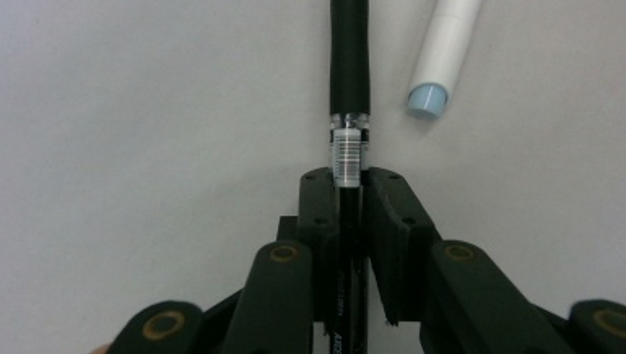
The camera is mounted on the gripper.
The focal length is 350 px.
Relative to the camera, the slim black rubber-gripped pen at (348,59) sits at a depth of 9 centimeters.
Point (130,195) sits 11 centimeters from the camera.
Measured from the camera, point (36,346) is 11 centimeters away.
